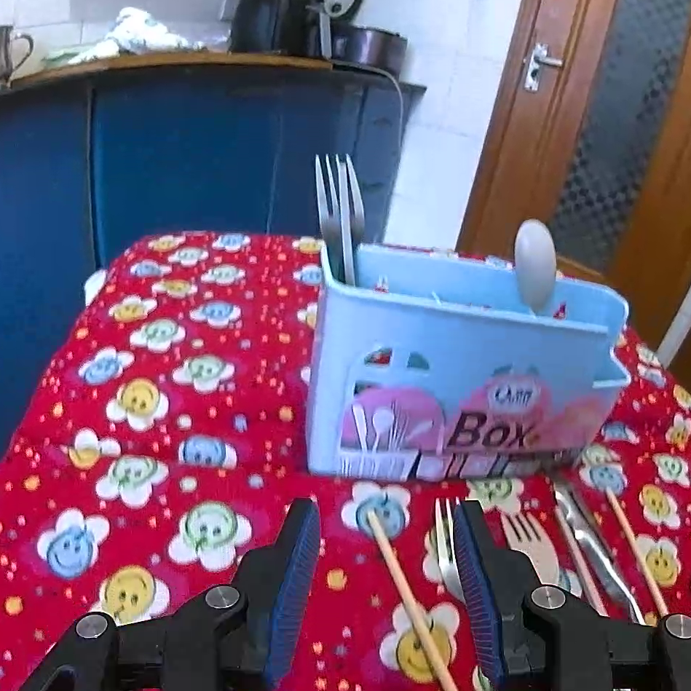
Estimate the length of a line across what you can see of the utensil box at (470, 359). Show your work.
Physical size ~ 12.6 cm
Opposite edges: (459, 476), (480, 261)
Apparent size = sqrt((480 - 459)**2 + (476 - 261)**2) = 216 px
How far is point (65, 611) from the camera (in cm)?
14.7
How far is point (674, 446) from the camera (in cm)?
34.0
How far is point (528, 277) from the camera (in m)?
0.250
